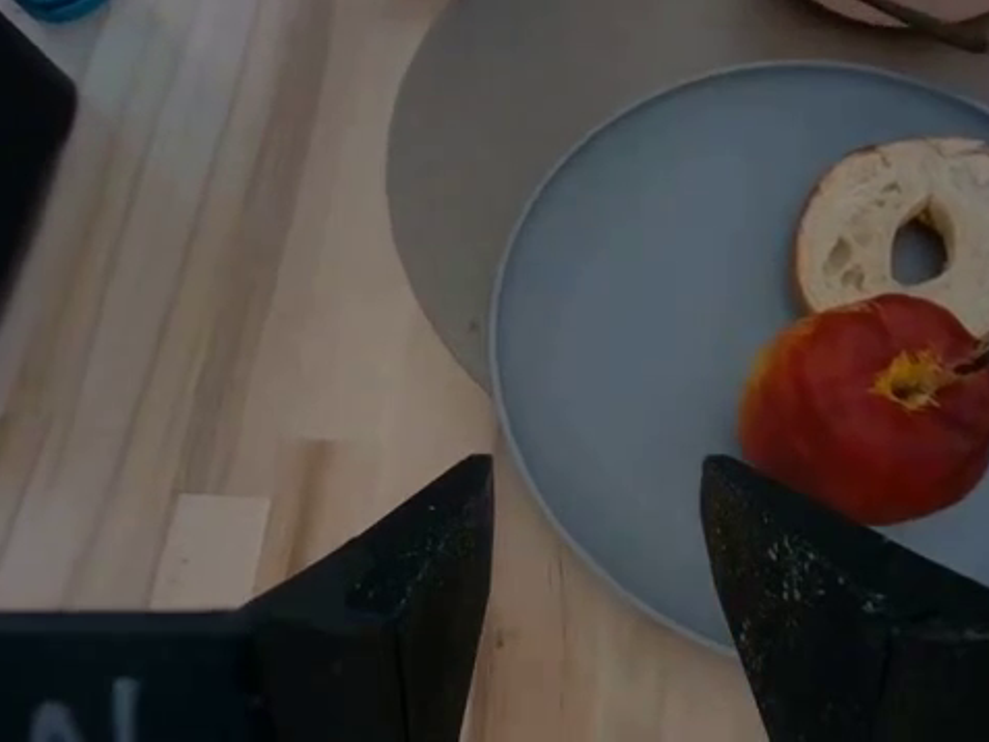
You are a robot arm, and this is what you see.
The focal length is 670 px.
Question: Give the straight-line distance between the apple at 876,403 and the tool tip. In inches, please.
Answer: Approx. 4.6 in

